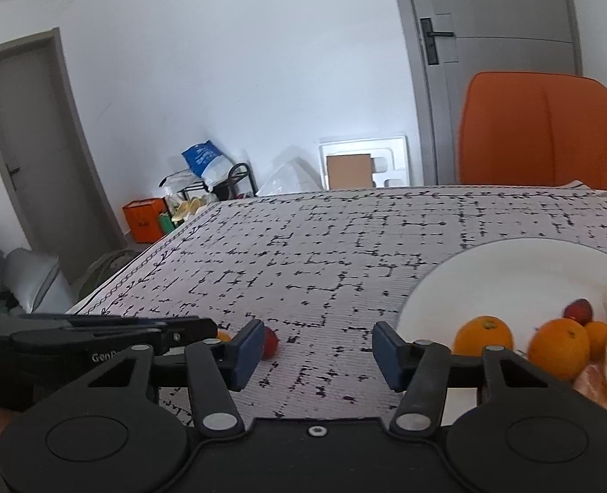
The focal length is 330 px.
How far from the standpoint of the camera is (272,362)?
0.230 meters

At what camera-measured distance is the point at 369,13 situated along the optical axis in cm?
124.9

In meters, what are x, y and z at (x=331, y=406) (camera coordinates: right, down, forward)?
(0.016, 0.098, 0.185)

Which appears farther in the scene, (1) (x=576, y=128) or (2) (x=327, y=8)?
(2) (x=327, y=8)

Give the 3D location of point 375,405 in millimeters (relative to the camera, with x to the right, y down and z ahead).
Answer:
(42, 96, 178)

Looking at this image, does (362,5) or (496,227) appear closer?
(496,227)

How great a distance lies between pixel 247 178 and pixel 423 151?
1.027 metres

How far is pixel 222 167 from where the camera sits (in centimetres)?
185.5

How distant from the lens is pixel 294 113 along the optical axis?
1.678 metres

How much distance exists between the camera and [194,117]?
1904mm

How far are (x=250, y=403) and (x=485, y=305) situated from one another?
0.176 m

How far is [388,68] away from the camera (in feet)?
4.493

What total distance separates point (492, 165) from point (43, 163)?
105.61 inches

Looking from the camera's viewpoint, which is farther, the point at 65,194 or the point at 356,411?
the point at 65,194

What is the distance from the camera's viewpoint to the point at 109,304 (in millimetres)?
347

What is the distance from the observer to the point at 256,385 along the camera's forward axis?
21.3 cm

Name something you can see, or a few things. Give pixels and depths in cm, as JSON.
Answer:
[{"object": "white plate", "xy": [507, 266], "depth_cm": 21.4}, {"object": "red fruit", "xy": [578, 310], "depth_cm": 15.5}]

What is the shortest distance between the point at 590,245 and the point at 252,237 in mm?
394
